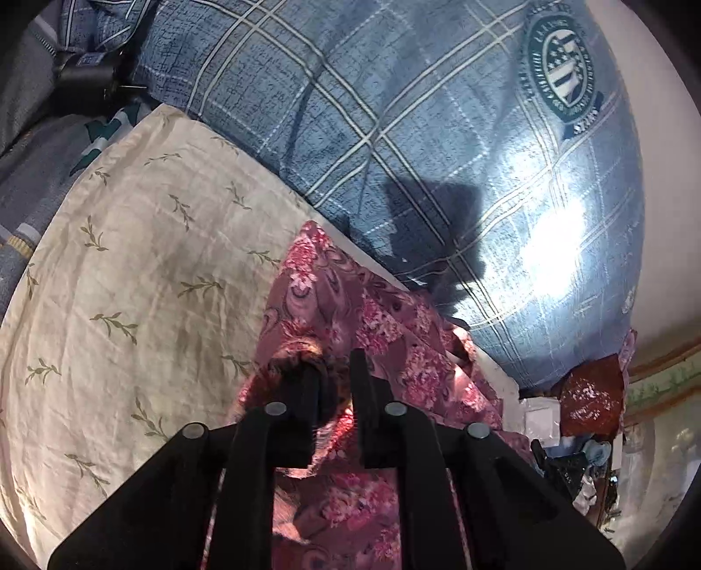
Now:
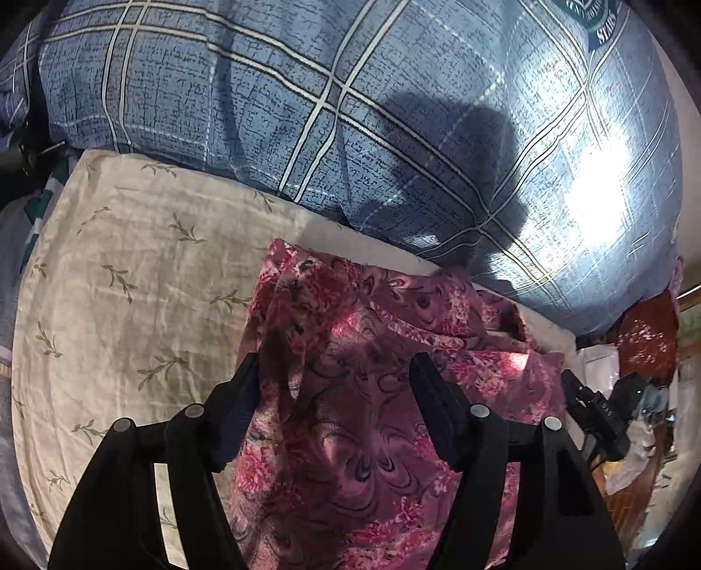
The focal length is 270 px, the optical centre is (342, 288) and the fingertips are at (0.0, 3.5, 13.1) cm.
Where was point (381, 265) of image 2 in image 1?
[370, 269]
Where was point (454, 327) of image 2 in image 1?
[417, 332]
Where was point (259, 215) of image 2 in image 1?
[290, 207]
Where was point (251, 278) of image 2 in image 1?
[280, 246]
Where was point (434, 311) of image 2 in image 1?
[404, 315]
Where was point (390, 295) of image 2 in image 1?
[376, 291]
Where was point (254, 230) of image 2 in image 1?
[285, 216]
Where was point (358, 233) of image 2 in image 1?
[354, 244]
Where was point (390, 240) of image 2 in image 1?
[376, 257]
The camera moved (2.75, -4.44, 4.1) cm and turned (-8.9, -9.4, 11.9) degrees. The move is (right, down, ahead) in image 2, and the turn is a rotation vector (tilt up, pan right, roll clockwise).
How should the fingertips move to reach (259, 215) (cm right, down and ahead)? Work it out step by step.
Match in image 1: (290, 207)
Lens distortion: small
Corrected for the turn = (290, 207) rotated by (8.9, 9.4, -11.9) degrees = (313, 170)
Disparity in x = 313 - 259 = 54 px
Pixels from centre = 313 - 342 = -29 px
Depth = (focal length * move right - pixels from centre * move ahead) / disparity = (270 * 2.75 - (-29) * 4.1) / 54 = (742.5 - (-118.9)) / 54 = 861.4 / 54 = 16.0 cm
Right of the camera ~ -5.2 cm
Down from the camera ~ -4.6 cm
Offset = (right, down, depth) - fingertips = (-5.2, -4.6, 16.0) - (0.0, 3.5, 13.1) = (-5.2, -8.1, 2.9) cm
Between the fingers? no
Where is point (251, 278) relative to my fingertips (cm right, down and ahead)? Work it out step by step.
Match in image 1: (280, 246)
Lens distortion: small
Corrected for the turn = (280, 246) rotated by (8.9, 9.4, -11.9) degrees = (312, 213)
Disparity in y = 213 - 278 = -65 px
Pixels from centre = 213 - 288 = -75 px
Depth = (focal length * move down - pixels from centre * move ahead) / disparity = (270 * (-4.44) - (-75) * 4.1) / (-65) = (-1198.8 - (-307.5)) / (-65) = -891.3 / (-65) = 13.7 cm
Right of the camera ~ -4.8 cm
Down from the camera ~ -0.6 cm
Offset = (right, down, depth) - fingertips = (-4.8, -0.6, 13.7) - (0.0, 3.5, 13.1) = (-4.8, -4.1, 0.6) cm
Between the fingers? no
